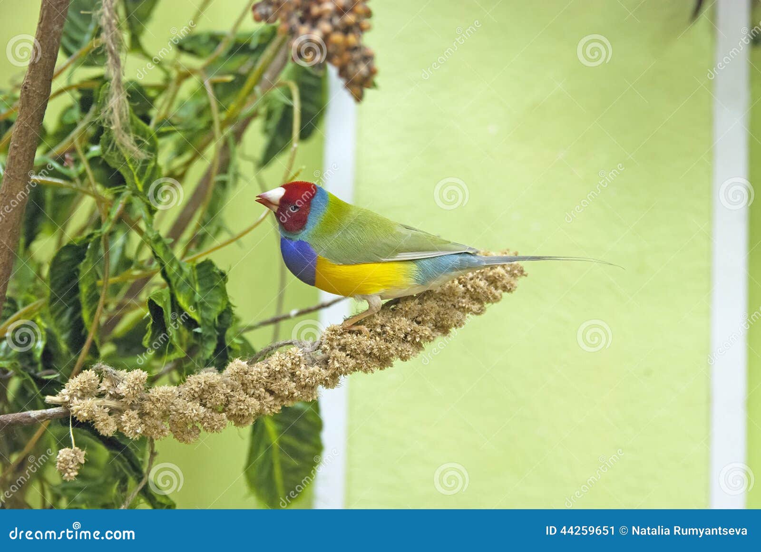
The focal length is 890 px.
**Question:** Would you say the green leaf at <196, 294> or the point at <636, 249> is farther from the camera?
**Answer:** The point at <636, 249>.

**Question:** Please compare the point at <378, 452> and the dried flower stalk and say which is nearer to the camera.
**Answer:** The dried flower stalk.

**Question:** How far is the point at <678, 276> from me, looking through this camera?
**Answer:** 0.509 meters.

